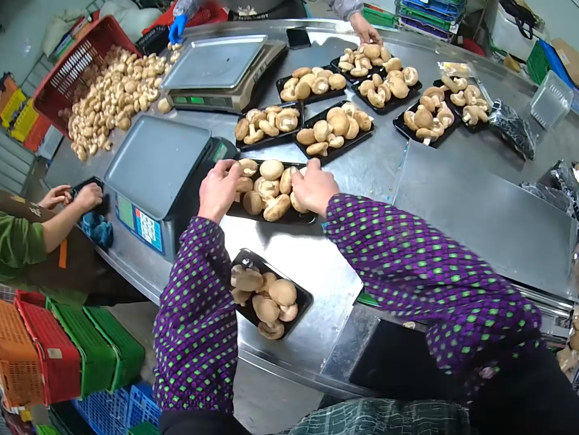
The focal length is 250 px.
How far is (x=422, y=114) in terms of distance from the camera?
514mm

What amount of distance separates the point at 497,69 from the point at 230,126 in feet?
3.657

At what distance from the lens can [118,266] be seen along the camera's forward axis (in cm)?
60.8

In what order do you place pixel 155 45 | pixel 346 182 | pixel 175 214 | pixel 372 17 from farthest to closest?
1. pixel 372 17
2. pixel 155 45
3. pixel 346 182
4. pixel 175 214

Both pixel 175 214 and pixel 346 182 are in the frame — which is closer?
pixel 175 214

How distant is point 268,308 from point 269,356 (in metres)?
0.156

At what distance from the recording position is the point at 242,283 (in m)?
0.486

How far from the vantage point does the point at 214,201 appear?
0.403 metres

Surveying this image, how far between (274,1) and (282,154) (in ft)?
2.290

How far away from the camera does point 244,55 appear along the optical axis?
2.101ft

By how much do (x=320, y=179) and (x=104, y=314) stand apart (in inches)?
71.78

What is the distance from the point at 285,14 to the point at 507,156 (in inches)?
40.73

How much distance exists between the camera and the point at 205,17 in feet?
5.436

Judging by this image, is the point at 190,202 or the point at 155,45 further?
the point at 155,45

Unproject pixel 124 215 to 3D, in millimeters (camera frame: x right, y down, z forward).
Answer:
(-484, -1, 617)

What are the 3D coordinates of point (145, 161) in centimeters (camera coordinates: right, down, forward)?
(-38.1, -14.1, 56.6)

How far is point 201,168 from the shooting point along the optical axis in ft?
1.890

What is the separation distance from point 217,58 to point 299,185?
1.935 ft

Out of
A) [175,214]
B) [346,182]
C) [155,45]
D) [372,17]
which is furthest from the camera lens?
[372,17]

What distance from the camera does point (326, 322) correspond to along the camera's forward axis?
0.497 metres

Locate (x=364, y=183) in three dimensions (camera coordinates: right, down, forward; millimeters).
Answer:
(176, -80, 566)

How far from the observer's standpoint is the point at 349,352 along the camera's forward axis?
0.375 meters
